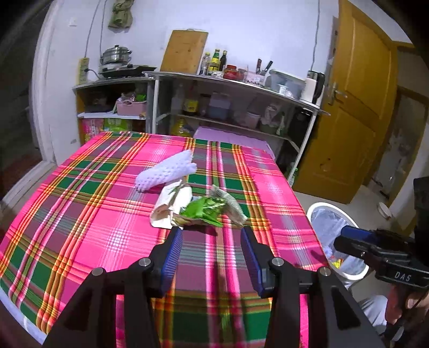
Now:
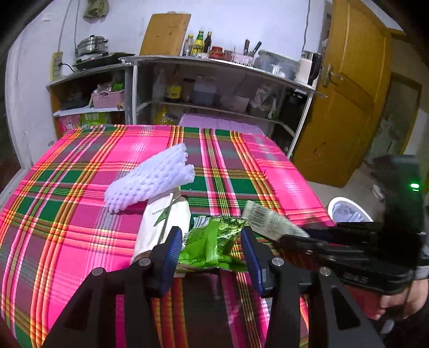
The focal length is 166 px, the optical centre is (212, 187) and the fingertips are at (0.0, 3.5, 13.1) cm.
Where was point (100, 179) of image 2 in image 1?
[130, 170]
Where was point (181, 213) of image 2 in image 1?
[185, 193]
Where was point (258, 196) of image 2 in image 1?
[244, 191]
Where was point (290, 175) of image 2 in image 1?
[275, 180]
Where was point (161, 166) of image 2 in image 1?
[175, 161]
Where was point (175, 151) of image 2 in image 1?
[185, 153]
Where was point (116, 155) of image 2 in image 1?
[142, 156]
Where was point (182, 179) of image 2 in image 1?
[188, 169]
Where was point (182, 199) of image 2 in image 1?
[187, 185]
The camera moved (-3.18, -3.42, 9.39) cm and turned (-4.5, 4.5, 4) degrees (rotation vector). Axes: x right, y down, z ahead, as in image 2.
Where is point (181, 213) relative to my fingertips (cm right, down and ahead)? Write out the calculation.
Same point in image 1: (185, 193)
Lens distortion: small
With the camera's turn undone = (185, 193) rotated by (4.5, -4.5, -4) degrees = (171, 182)
Shift in y = 182 − 213 = -31 px
Pixels from centre = 182 − 187 = -5 px
Depth = (focal length × move down − pixels from centre × move ahead) ÷ shift = (166 × (-3.42) − (-5) × 9.39) ÷ (-31) = (-567.72 − (-46.95)) ÷ (-31) = -520.77 ÷ (-31) = 16.8 cm
Right of the camera ≈ -3.3 cm
Down from the camera ≈ 2.7 cm
From the fingertips = (right, down, depth) − fingertips = (-3.3, 2.7, 16.8) − (0.0, 3.5, 13.1) = (-3.3, -0.8, 3.7) cm
If I closed now, would that point be between the fingertips? no
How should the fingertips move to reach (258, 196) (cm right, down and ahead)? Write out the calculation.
Same point in image 1: (244, 191)
Lens distortion: small
With the camera's turn undone = (244, 191) rotated by (4.5, -4.5, -4) degrees = (230, 176)
Shift in x = 230 − 258 = -28 px
Pixels from centre = 230 − 212 = 18 px
Depth = (focal length × move right − pixels from centre × move ahead) ÷ shift = (166 × (-3.18) − 18 × 9.39) ÷ (-28) = (-527.88 − 169.02) ÷ (-28) = -696.9 ÷ (-28) = 24.9 cm
Right of the camera ≈ 7.1 cm
Down from the camera ≈ 1.4 cm
From the fingertips = (right, down, depth) − fingertips = (7.1, 1.4, 24.9) − (0.0, 3.5, 13.1) = (7.1, -2.1, 11.8) cm
If I closed now, would that point be between the fingertips? no
